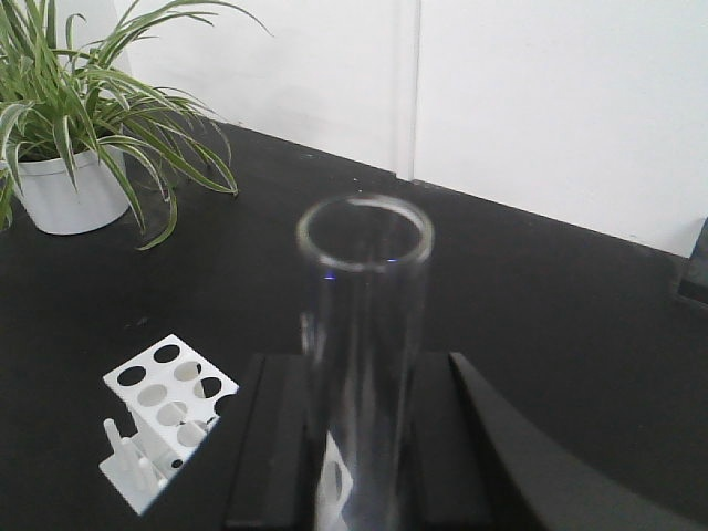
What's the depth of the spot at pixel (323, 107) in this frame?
96.6 cm

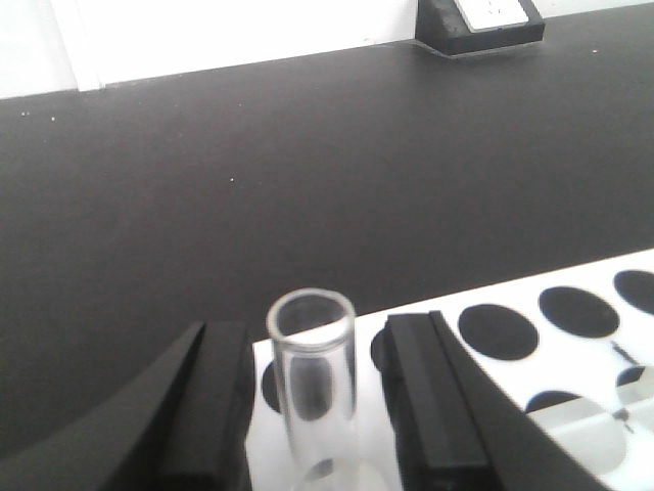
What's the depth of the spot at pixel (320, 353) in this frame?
9.9 cm

